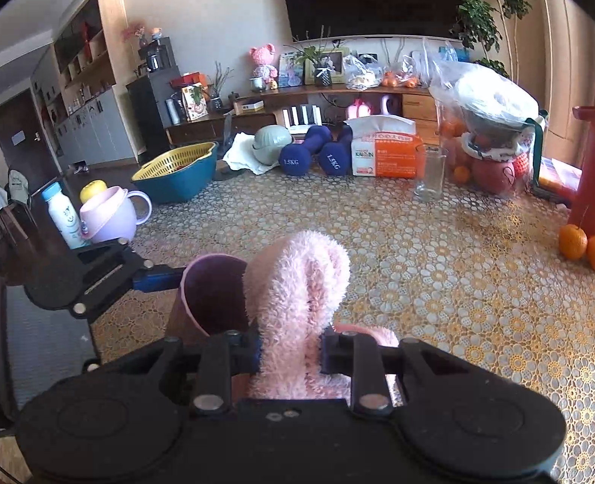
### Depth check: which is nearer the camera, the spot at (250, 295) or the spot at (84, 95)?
The spot at (250, 295).

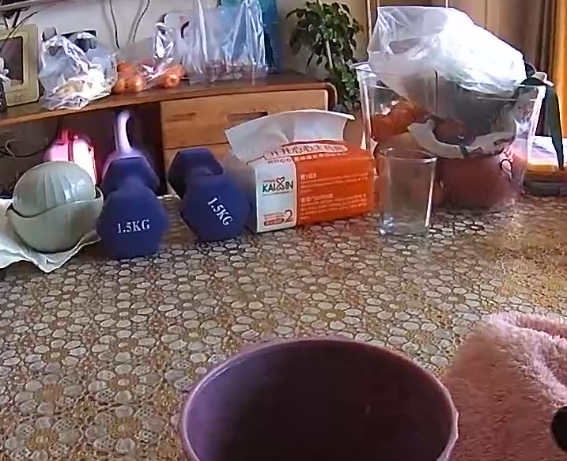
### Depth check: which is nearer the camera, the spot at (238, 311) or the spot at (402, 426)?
The spot at (402, 426).

